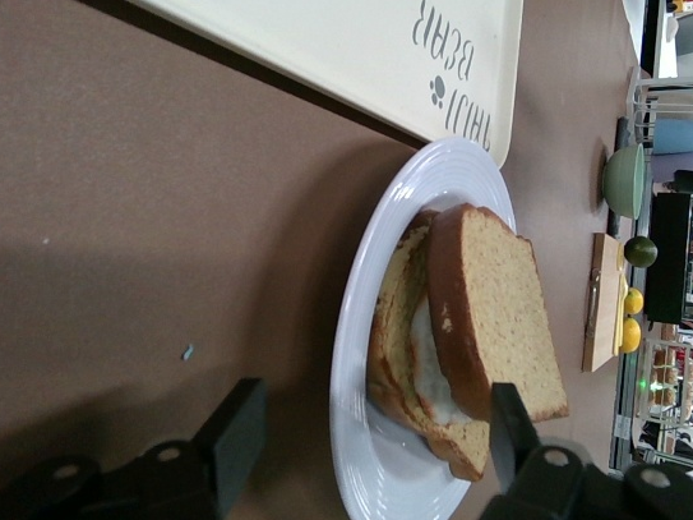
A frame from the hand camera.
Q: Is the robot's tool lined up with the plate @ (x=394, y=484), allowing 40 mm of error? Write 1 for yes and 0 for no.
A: 0
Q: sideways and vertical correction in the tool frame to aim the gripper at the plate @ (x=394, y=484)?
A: 4 mm right, then 70 mm down
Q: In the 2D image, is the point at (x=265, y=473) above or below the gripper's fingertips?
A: below
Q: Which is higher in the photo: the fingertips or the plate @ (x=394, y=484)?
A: the fingertips
